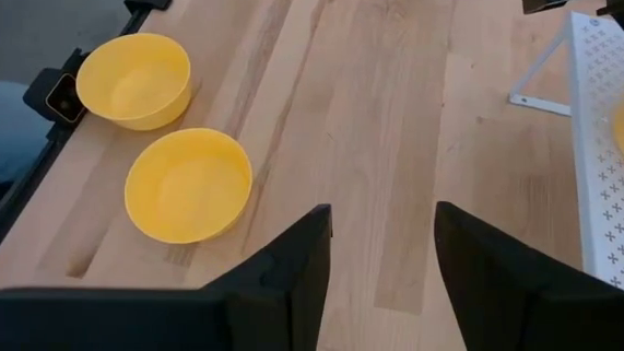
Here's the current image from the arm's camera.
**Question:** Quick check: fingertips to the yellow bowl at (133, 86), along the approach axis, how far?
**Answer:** 33.2 centimeters.

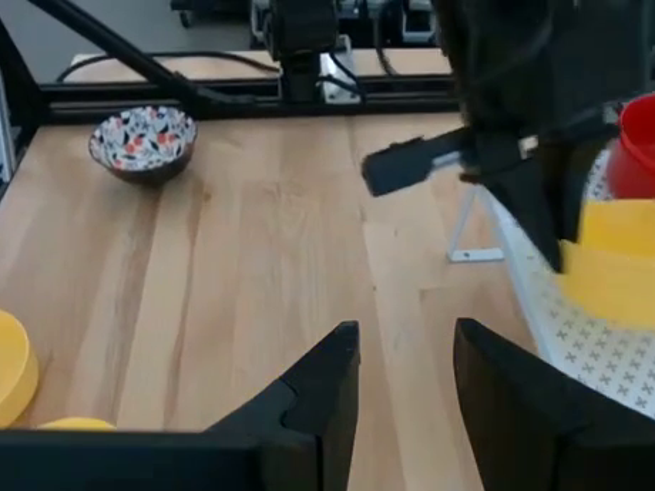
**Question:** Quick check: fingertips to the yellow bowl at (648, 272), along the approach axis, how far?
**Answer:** 12.2 centimeters.

